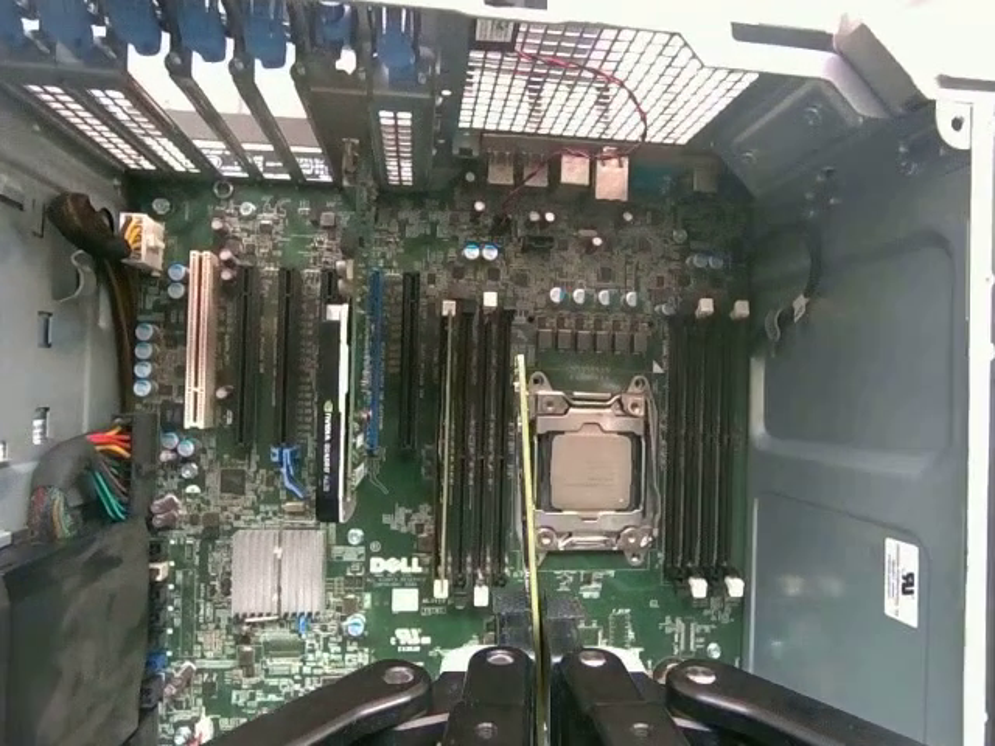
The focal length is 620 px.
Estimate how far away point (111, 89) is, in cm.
21.4
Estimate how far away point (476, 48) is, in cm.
19.9
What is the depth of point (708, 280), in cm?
34.0
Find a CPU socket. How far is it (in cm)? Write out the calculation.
Pixel: (596, 439)
Edge pixels: (594, 393), (594, 549)
Size in the image = 549 - 393 = 156 px
Actual size ≈ 8.2 cm
Depth = focal length × actual size / size in the image = 620 × 8.2 / 156 = 32.6 cm
